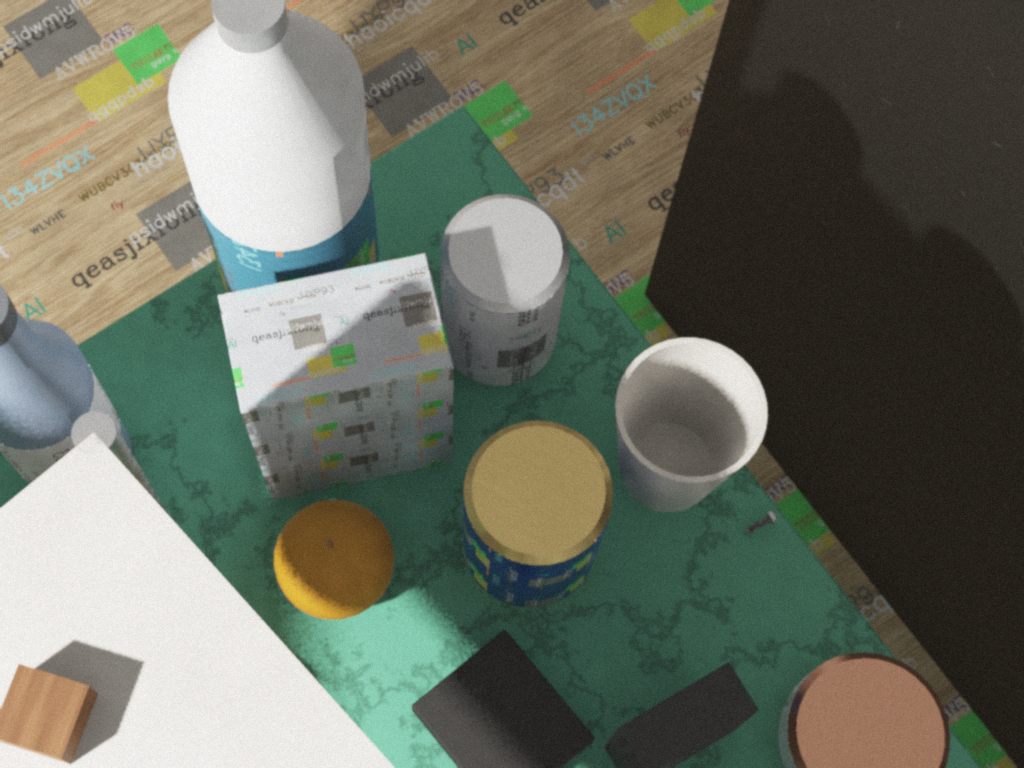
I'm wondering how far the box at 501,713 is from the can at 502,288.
22.2 centimeters
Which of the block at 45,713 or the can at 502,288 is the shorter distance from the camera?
the block
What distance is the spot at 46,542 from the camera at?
66.5 centimeters
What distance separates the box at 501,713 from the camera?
91.8 centimeters
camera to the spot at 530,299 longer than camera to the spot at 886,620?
no
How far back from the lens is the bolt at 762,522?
97.3 centimeters
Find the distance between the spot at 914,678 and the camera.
91.8 centimeters
